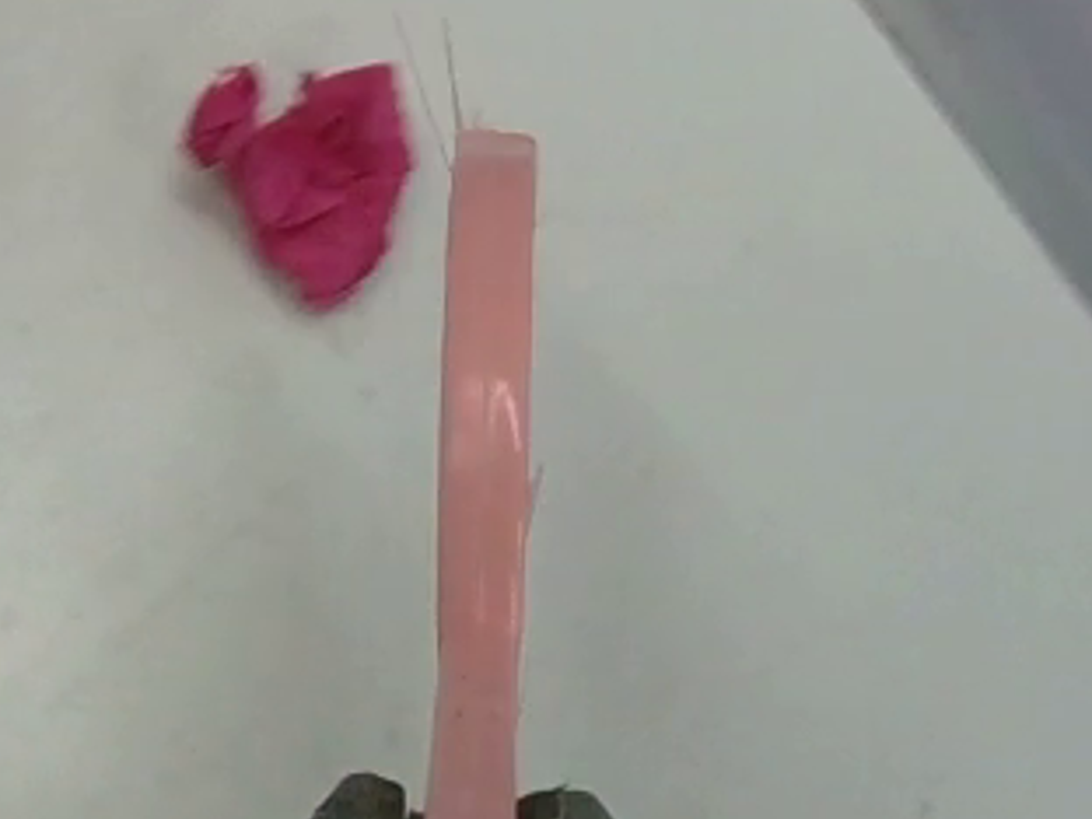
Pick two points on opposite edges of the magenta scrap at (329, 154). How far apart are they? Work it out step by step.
True span ≈ 5.0 cm
Endpoints: (242, 215), (401, 106)
Span in the image = √((401 - 242)² + (215 - 106)²) = 193 px
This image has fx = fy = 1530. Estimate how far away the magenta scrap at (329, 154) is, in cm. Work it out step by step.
Distance = focal length · true span / span in the image = 1530 · 5.0 / 193 = 39.6 cm
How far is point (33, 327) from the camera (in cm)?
38.3
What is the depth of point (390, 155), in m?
0.394
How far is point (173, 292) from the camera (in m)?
0.397
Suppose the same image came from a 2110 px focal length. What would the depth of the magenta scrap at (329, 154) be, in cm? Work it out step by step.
Distance = focal length · true span / span in the image = 2110 · 5.0 / 193 = 54.7 cm
